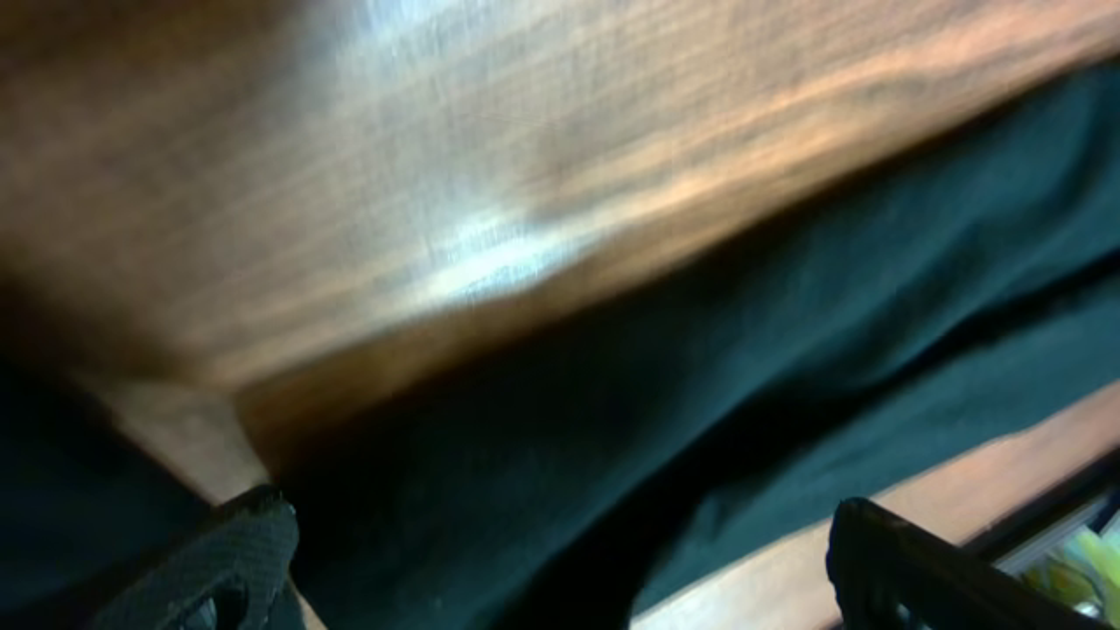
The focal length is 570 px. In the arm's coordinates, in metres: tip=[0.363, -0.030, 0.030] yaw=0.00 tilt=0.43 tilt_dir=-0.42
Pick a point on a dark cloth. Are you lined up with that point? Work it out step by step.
Dark cloth: at (884, 331)
Spot straight below the gripper: (488, 371)
Offset right in the picture: about 0.118 m
Offset up in the picture: about -0.017 m, ignoring height (the point only appears above the landing spot because of the viewpoint)
Picture right, in the arm's axes = (cos(yaw), sin(yaw)) = (cos(0.00), sin(0.00)) = (1.000, 0.000)
Picture up, in the arm's axes = (-sin(yaw), cos(yaw)) = (0.000, 1.000)
Move = offset right * picture right + offset up * picture up = 0.118 * (1.000, 0.000) + (-0.017) * (0.000, 1.000) = (0.118, -0.017) m
New position = tip + move = (0.363, -0.030) + (0.118, -0.017) = (0.481, -0.047) m
Length of the move = sqrt(0.118^2 + (-0.017)^2) = 0.119 m
Lined up (within 0.02 m)? 0.119 >= 0.02, so no
